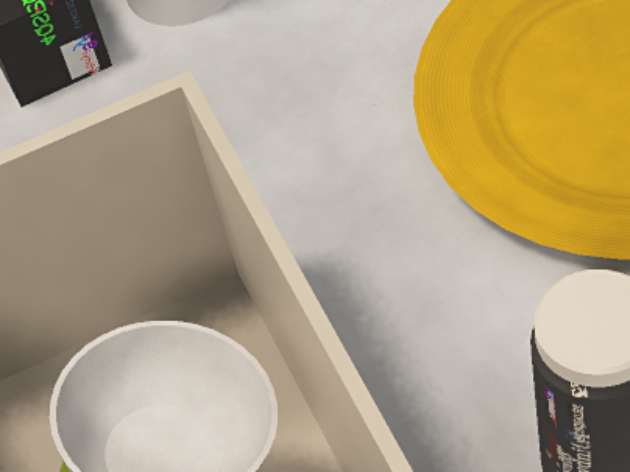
The vector from the surface at 46,359 to the jar near 599,388 has a length of 0.344 meters.
The distance from the surface at 201,203 to the surface at 134,97 is 0.095 meters.
The surface at 206,5 and the surface at 474,98 are 0.193 meters apart.
